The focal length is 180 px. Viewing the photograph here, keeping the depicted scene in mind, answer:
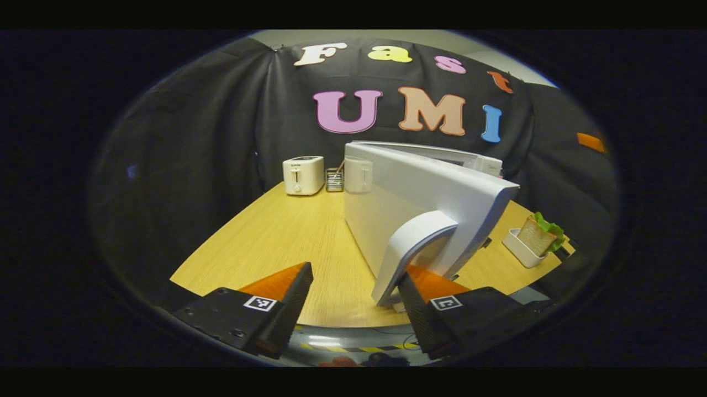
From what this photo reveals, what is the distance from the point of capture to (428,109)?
0.666m

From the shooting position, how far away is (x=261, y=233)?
0.374 meters

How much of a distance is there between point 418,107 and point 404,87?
0.127 meters

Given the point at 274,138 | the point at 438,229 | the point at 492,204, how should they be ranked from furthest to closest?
the point at 274,138 > the point at 438,229 > the point at 492,204

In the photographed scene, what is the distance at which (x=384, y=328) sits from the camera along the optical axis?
165mm

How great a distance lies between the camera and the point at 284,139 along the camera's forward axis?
776 mm

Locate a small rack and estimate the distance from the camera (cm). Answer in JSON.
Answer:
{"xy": [334, 179], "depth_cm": 75.3}

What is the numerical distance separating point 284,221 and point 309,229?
84 millimetres

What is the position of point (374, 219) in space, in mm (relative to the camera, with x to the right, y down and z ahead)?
(29, 28, 237)

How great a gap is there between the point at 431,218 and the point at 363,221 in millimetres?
181

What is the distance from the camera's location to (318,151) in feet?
2.657

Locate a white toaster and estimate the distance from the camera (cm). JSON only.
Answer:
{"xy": [302, 175], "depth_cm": 61.2}

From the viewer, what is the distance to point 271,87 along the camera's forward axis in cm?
62.7

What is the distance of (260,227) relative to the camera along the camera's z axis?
0.400 meters

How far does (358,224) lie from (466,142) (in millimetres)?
811

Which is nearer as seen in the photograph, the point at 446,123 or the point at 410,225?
the point at 410,225

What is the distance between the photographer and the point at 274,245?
1.101 ft

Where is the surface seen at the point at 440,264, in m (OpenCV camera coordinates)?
(0.064, 0.052, 0.110)

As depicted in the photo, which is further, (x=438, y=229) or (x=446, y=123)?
(x=446, y=123)
